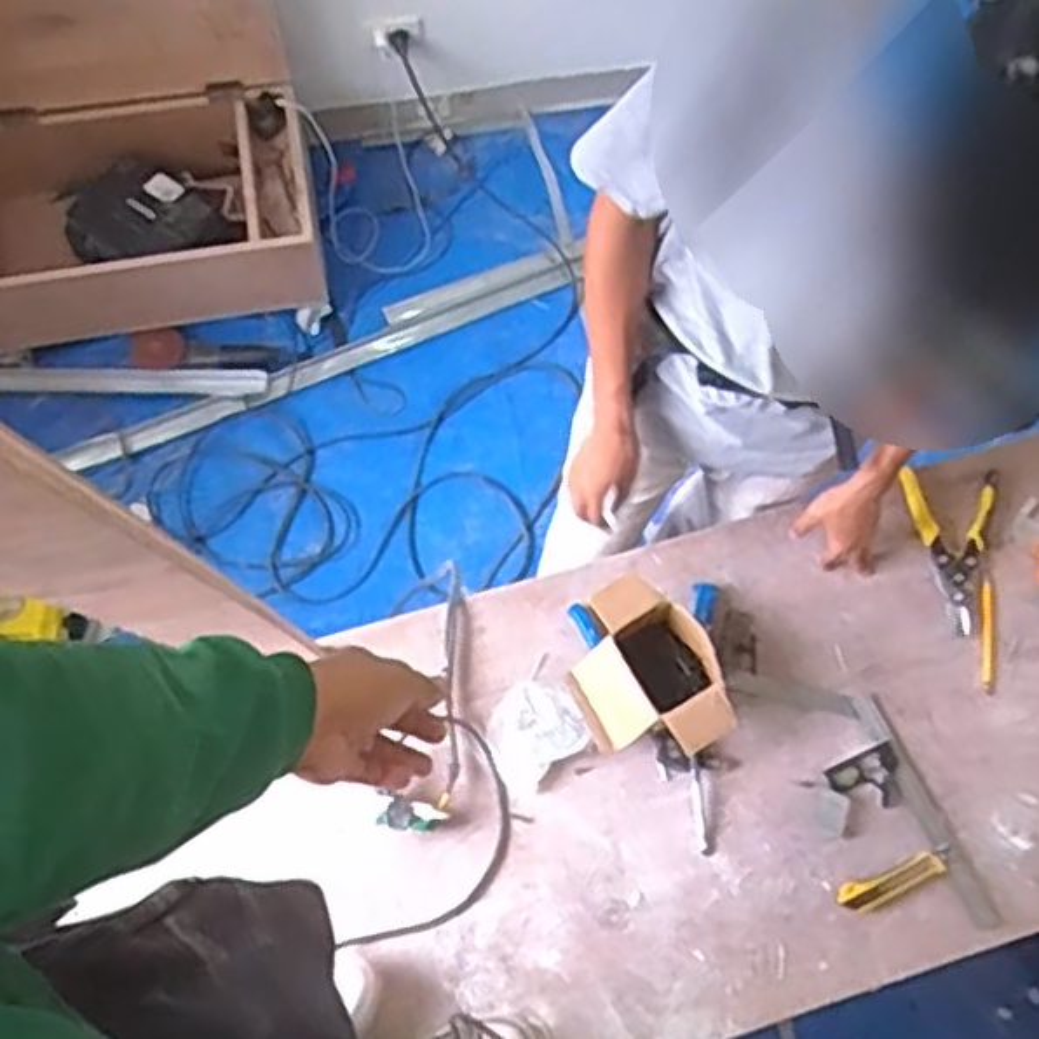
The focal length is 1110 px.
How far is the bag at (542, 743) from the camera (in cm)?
140.3
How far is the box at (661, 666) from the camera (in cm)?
139.3
